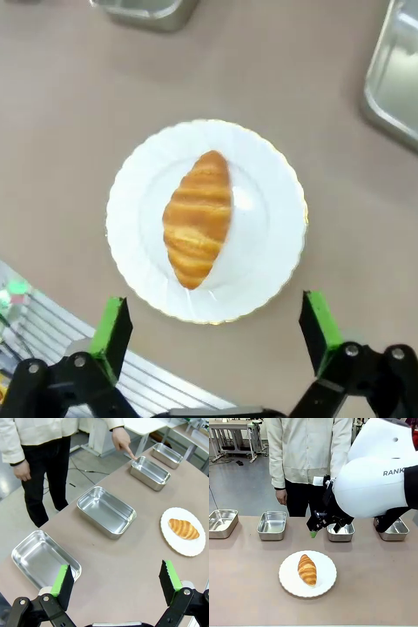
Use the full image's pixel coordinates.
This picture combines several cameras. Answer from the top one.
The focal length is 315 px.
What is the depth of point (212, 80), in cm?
33.6
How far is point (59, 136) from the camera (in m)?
0.38
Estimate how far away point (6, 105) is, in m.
0.40
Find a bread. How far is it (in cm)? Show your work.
Location: (198, 219)
Opposite edges: (173, 268), (226, 161)
Size in the image = √((226 - 173)² + (268 - 161)²) = 119 px
Physical size ≈ 12.5 cm
Distance = focal length · physical size / size in the image = 315 · 12.5 / 119 = 33.1 cm
